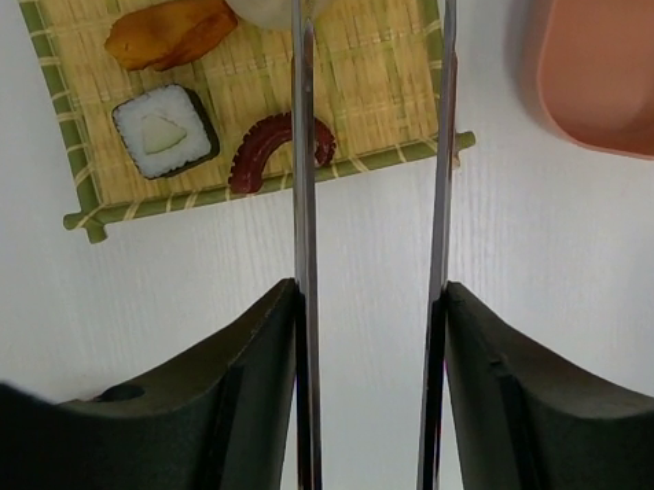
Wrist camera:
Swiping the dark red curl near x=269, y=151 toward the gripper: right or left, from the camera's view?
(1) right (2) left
(1)
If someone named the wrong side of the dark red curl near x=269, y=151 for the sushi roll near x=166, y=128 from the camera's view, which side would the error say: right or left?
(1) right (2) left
(1)
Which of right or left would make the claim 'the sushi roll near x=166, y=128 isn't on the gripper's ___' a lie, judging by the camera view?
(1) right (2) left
(2)
